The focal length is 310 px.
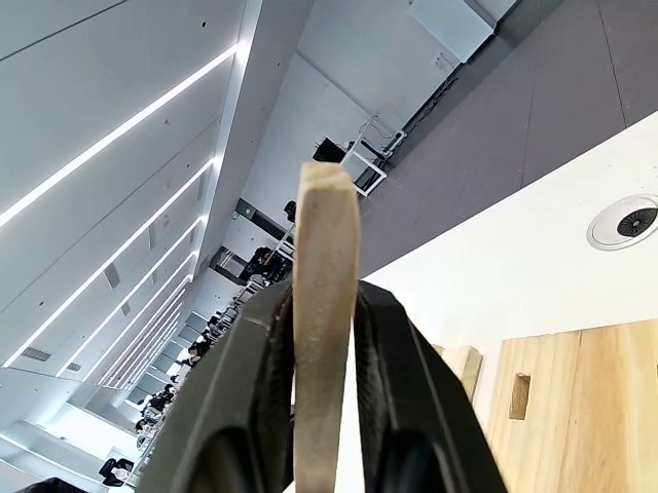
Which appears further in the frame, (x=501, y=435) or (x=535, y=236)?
(x=535, y=236)

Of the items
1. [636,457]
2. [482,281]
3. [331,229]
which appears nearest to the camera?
[331,229]

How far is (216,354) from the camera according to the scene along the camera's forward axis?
0.211ft

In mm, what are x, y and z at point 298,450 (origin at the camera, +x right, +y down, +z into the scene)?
(-8, 50, 84)

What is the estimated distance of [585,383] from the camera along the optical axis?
194 millimetres

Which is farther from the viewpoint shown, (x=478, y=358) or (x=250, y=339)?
(x=478, y=358)

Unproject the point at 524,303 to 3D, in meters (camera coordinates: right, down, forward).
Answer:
(0.191, 0.037, 0.303)

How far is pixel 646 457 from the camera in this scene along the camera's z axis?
0.149 metres

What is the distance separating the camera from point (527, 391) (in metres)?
0.228

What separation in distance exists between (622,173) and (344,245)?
366 millimetres

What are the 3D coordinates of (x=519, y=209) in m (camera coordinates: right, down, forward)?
(0.244, -0.072, 0.397)

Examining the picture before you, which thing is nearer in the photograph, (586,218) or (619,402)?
(619,402)

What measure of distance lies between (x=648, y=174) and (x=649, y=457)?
245mm

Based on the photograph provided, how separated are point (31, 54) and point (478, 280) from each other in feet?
8.247

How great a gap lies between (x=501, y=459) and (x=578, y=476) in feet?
0.163

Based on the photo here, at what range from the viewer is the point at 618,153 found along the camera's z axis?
311 mm

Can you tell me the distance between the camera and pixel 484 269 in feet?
1.262

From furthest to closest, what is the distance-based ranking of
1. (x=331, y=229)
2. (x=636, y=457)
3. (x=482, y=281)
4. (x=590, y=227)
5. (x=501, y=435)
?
1. (x=482, y=281)
2. (x=590, y=227)
3. (x=501, y=435)
4. (x=636, y=457)
5. (x=331, y=229)

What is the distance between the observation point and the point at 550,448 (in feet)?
0.622

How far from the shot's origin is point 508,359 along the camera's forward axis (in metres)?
0.252

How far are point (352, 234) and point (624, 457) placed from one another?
20.3cm

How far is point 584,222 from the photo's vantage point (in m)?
0.299

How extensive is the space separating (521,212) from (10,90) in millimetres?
2550
